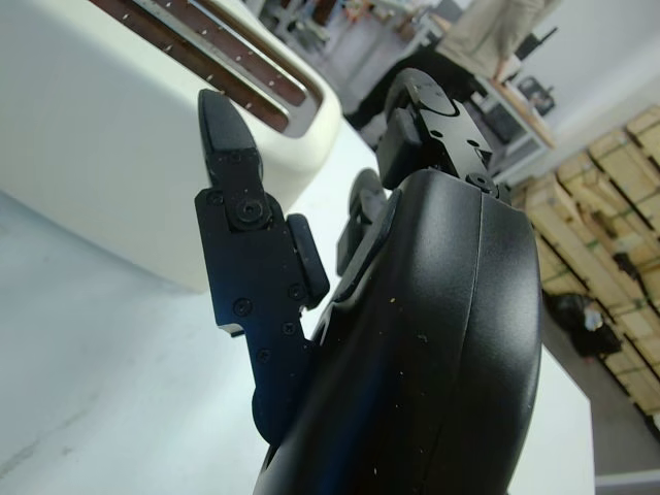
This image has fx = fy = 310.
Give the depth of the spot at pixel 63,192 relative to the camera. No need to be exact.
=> 19 centimeters.
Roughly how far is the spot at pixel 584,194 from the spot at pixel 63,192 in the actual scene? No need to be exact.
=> 280 centimeters.
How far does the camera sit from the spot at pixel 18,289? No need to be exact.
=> 19 centimeters.
